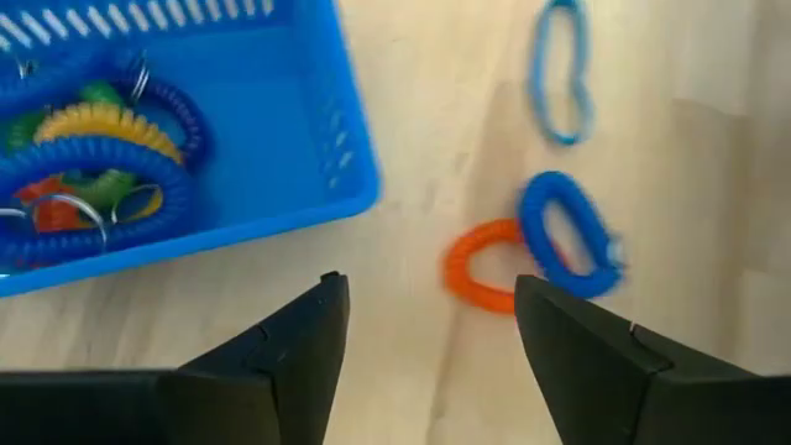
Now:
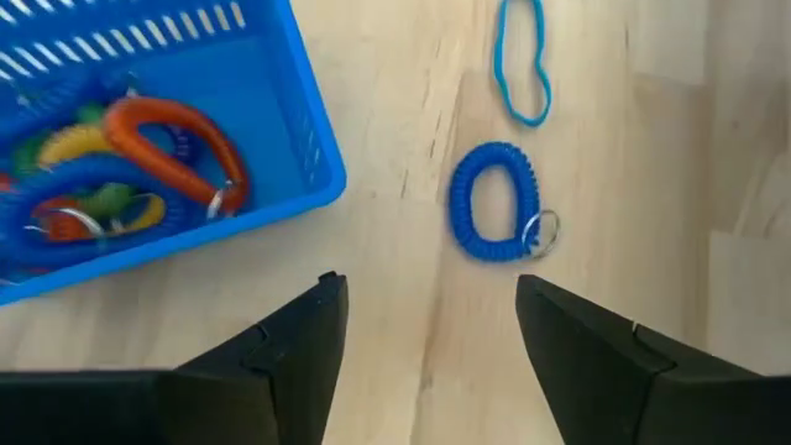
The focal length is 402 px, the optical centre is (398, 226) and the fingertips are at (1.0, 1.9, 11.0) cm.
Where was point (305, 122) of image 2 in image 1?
[334, 123]
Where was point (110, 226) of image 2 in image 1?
[110, 219]
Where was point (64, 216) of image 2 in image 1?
[57, 204]
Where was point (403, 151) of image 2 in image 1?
[430, 161]
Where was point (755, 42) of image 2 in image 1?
out of view
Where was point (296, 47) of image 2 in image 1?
[333, 35]
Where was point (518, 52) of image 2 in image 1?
[558, 65]
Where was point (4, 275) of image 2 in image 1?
out of view
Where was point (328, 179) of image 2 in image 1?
[360, 186]
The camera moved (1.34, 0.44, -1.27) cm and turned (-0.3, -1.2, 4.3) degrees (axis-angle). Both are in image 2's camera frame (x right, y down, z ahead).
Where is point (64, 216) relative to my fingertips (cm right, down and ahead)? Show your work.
Match in image 1: (57, 204)
Lens distortion: small
Without the rotation = (57, 204) rotated by (0.3, 1.2, -4.3) degrees = (70, 227)
Parallax in y = 227 − 216 = 11 px
Pixels from centre = 227 − 226 = 1 px
Depth = (focal length × move down − pixels from centre × move ahead) / parallax = (402 × 0.44 − 1 × (-1.27)) / 11 = (176.88 − (-1.27)) / 11 = 178.15 / 11 = 16.2 cm
Right of the camera ≈ -13.7 cm
Down from the camera ≈ -0.4 cm
Offset = (right, down, depth) − fingertips = (-13.7, -0.4, 16.2) − (1.0, 1.9, 11.0) = (-14.7, -2.3, 5.2) cm
Between the fingers? no
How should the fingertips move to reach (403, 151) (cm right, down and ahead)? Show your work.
Match in image 1: (430, 161)
Lens distortion: small
Without the rotation = (430, 161) rotated by (0.3, 1.2, -4.3) degrees = (433, 156)
Parallax in x = 433 − 403 = 30 px
Pixels from centre = 433 − 398 = 35 px
Depth = (focal length × move right − pixels from centre × move ahead) / parallax = (402 × 1.34 − 35 × (-1.27)) / 30 = (538.68 − (-44.45)) / 30 = 583.13 / 30 = 19.4 cm
Right of the camera = (x − centre x) × depth / focal length = (403 − 398) × 19.4 / 402 = 0.2 cm
Down from the camera = (y − centre y) × depth / focal length = (151 − 226) × 19.4 / 402 = -3.6 cm
Offset = (right, down, depth) − fingertips = (0.2, -3.6, 19.4) − (1.0, 1.9, 11.0) = (-0.8, -5.5, 8.4) cm
Between the fingers? no
